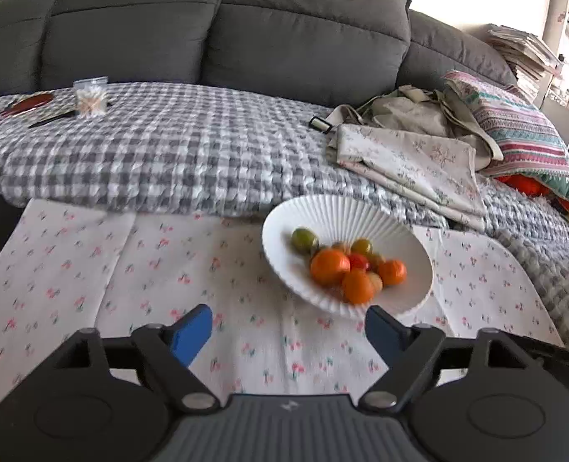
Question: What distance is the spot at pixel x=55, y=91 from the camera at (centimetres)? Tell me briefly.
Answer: Measured from the camera, the spot at pixel x=55, y=91 is 67.0 cm away.

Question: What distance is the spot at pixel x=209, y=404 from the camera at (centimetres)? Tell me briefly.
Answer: Measured from the camera, the spot at pixel x=209, y=404 is 5.9 cm away.

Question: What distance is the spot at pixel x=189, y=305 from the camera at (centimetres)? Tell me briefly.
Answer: Measured from the camera, the spot at pixel x=189, y=305 is 30.5 cm away.

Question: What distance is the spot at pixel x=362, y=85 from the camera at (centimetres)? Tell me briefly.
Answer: Measured from the camera, the spot at pixel x=362, y=85 is 80.2 cm away.

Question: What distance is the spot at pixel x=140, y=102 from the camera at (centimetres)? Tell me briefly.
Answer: Measured from the camera, the spot at pixel x=140, y=102 is 60.1 cm away.

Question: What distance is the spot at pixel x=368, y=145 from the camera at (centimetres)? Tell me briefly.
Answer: Measured from the camera, the spot at pixel x=368, y=145 is 57.3 cm away.

